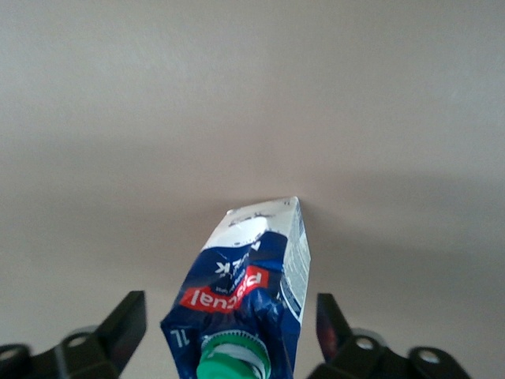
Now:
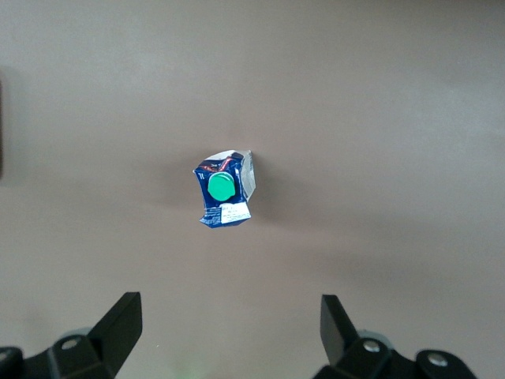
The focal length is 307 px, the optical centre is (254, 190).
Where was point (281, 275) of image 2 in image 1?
out of view
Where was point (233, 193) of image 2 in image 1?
out of view
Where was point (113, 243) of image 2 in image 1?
hidden
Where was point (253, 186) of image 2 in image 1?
[307, 260]
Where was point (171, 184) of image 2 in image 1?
[168, 258]
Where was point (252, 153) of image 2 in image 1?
[300, 202]
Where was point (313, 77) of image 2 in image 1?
[413, 48]
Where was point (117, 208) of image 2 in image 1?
[91, 296]
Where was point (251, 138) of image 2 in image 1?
[296, 175]
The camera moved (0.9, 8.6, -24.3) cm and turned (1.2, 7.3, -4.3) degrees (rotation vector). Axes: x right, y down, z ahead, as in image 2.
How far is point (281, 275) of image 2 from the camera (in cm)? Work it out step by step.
In image 1: out of view, so can't triangulate
Estimated depth ≈ 59.7 cm
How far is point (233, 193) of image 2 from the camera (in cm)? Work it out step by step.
In image 1: out of view, so can't triangulate
Estimated depth ≈ 36.6 cm
